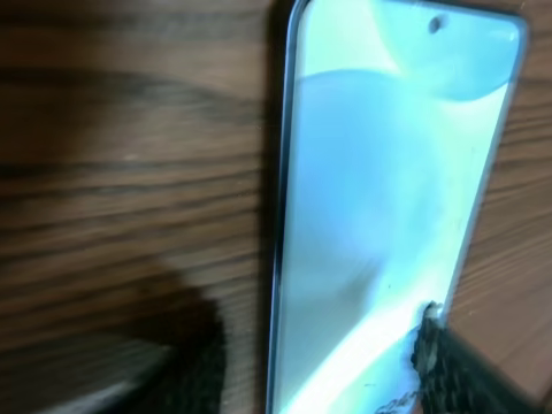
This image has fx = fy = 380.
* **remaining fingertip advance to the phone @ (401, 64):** 1.9cm
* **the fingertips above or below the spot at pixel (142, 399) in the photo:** above
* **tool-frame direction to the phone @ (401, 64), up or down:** up
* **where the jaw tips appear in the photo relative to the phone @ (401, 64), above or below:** below
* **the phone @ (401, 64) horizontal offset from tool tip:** right by 2.2cm
